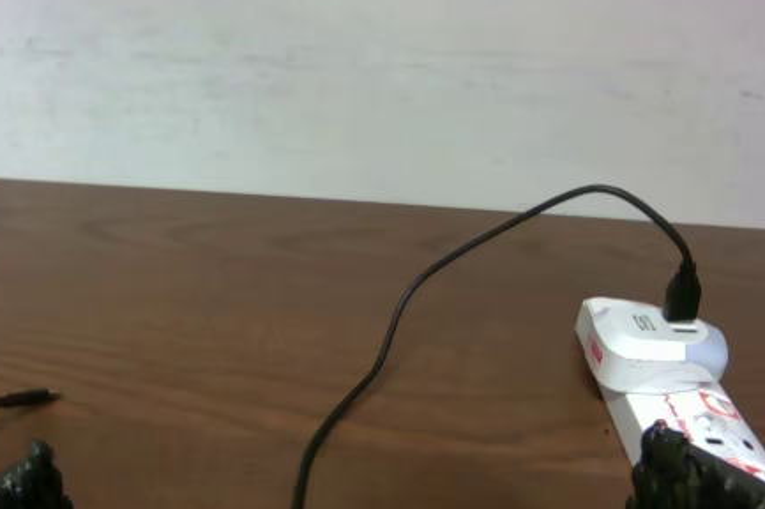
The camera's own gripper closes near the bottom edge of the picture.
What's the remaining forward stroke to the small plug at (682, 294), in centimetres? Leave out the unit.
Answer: 22.8
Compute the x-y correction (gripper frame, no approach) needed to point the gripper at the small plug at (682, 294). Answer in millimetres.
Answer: 198 right, 66 down
